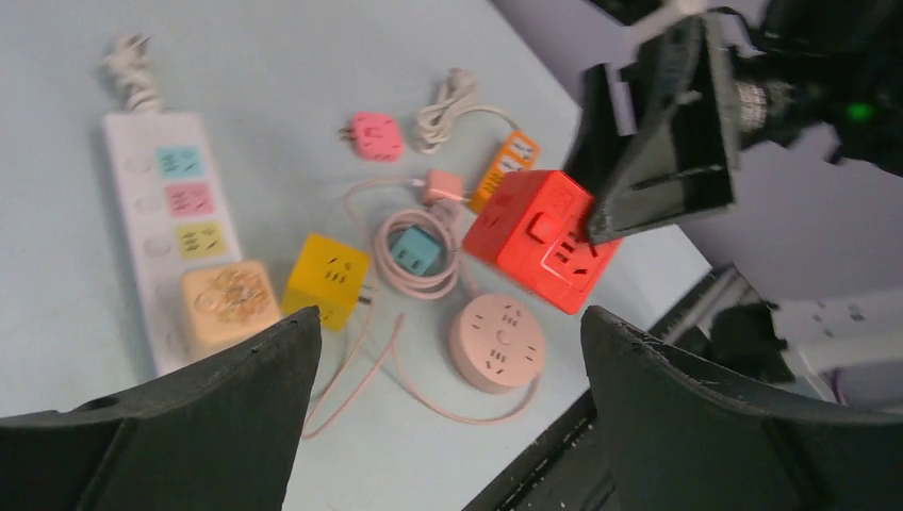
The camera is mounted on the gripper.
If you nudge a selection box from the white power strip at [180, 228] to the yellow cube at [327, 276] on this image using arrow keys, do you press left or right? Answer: right
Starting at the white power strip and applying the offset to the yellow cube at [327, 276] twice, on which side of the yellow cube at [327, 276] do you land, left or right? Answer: right
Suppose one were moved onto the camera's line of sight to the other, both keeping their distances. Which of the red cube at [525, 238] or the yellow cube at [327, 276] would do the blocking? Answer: the red cube
